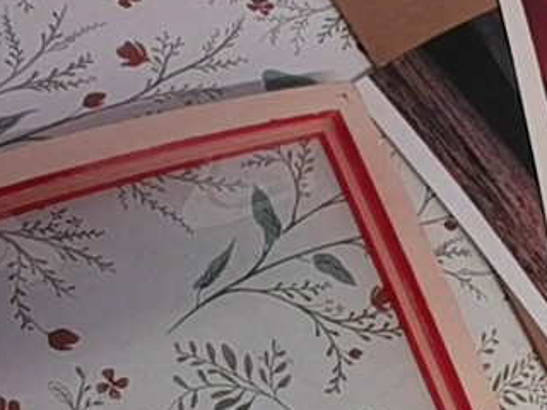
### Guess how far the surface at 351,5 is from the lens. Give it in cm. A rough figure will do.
Around 33 centimeters.

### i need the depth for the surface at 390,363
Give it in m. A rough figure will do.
Around 0.26 meters.

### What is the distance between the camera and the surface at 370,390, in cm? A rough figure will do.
Around 25 centimeters.

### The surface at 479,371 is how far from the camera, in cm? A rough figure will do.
Around 25 centimeters.

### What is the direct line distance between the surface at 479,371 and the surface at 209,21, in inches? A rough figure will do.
Around 9 inches.

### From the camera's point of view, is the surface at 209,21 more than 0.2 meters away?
Yes.

